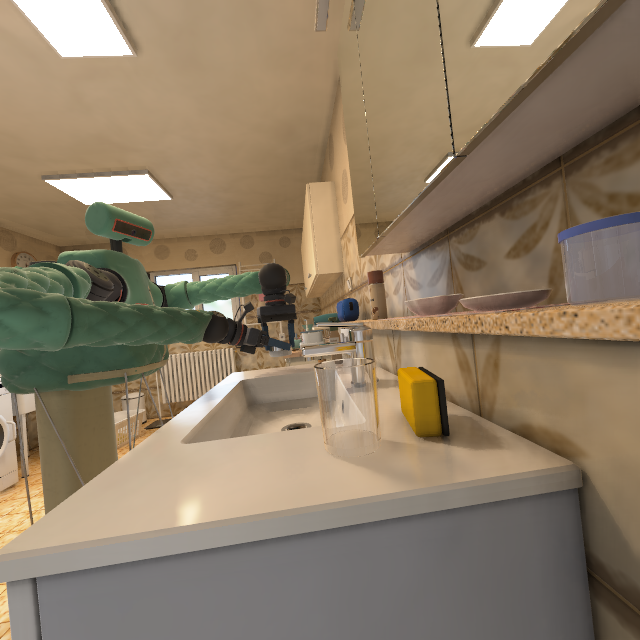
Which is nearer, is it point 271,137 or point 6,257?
point 271,137

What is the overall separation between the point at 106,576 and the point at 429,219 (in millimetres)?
682

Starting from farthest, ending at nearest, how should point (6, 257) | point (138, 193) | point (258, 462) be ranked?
point (6, 257) > point (138, 193) > point (258, 462)

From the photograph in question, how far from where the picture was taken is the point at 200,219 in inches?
135.09

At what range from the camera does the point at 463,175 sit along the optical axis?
1.412 ft

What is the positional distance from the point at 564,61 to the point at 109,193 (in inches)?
125.48

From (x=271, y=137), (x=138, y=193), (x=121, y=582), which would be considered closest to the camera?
(x=121, y=582)

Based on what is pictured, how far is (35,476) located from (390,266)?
10.887 ft

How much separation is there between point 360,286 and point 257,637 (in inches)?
59.40

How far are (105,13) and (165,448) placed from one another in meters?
1.71

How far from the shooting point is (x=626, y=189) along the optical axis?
0.33 meters

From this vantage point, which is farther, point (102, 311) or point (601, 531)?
point (102, 311)

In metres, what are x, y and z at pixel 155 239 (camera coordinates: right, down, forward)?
(-2.186, -1.070, 3.939)

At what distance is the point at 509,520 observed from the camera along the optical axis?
23.5 cm

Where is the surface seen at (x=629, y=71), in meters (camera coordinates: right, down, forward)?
(0.272, -0.218, 0.260)

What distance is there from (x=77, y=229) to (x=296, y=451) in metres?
4.23

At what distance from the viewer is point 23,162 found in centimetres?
207.8

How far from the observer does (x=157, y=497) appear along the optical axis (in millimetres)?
253

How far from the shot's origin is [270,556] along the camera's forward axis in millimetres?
219

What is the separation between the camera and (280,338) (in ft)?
12.89

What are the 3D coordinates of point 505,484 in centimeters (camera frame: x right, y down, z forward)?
(14.4, 12.7, 22.9)

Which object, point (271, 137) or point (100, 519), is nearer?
point (100, 519)

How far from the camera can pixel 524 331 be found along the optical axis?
26.0cm
